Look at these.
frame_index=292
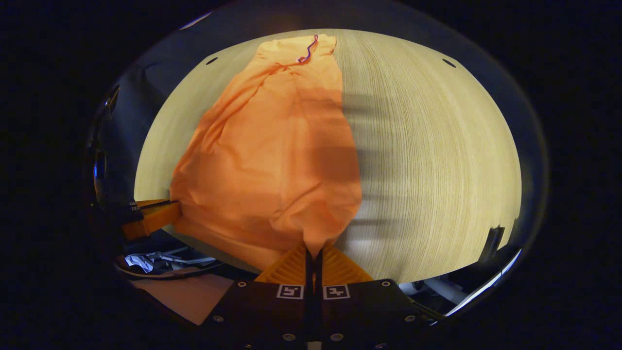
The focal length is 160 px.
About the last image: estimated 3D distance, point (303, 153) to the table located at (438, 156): 7.1 inches
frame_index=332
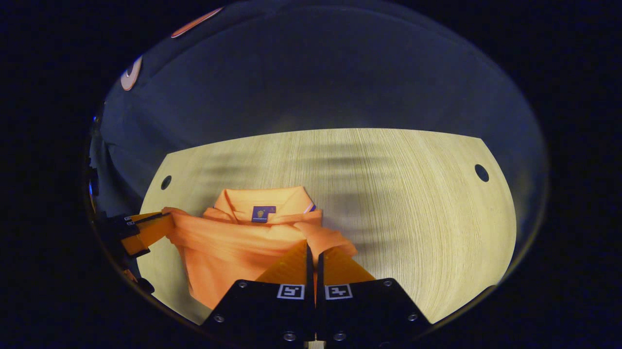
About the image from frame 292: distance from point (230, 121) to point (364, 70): 10.1 inches
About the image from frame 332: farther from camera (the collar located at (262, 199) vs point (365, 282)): the collar located at (262, 199)
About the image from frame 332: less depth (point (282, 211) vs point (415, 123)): point (282, 211)
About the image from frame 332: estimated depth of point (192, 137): 13.4 inches
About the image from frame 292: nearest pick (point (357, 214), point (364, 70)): point (357, 214)
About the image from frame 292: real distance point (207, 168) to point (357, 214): 8.3 inches
